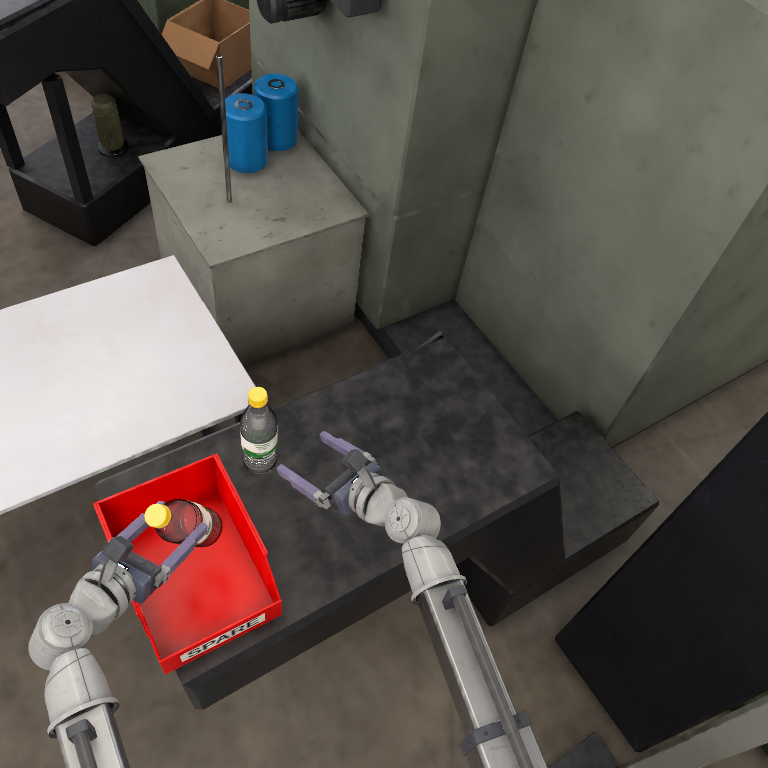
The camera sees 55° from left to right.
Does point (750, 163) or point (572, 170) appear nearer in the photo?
point (750, 163)

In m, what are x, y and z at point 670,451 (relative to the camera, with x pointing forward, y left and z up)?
(2.879, -1.131, -0.266)

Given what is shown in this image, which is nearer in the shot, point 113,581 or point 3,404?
point 113,581

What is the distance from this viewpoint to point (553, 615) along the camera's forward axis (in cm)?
242.7

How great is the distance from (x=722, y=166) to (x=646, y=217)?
11.07 inches

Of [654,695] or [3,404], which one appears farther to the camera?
[654,695]

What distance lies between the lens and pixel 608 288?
2.256 m

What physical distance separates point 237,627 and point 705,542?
3.390 ft

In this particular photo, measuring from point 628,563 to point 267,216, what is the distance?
160.2 centimetres

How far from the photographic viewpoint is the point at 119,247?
3.203m

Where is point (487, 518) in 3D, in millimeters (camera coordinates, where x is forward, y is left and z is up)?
(1369, -194, -252)

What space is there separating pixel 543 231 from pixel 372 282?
69.3 cm

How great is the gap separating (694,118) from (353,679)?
1830mm

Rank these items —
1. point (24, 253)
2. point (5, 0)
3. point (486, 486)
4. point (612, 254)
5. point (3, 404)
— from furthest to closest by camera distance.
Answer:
point (24, 253)
point (5, 0)
point (612, 254)
point (3, 404)
point (486, 486)

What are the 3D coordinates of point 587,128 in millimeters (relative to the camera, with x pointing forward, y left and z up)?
(2087, -582, 731)

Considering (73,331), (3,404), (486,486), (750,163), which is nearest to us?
(486,486)

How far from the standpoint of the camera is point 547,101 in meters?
2.181

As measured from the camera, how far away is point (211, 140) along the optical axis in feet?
8.979

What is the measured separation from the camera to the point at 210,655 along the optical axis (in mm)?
1160

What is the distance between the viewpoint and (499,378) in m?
2.848

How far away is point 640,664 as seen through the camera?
199.0 centimetres

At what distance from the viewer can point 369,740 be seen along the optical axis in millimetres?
2139

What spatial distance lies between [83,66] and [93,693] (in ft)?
8.181
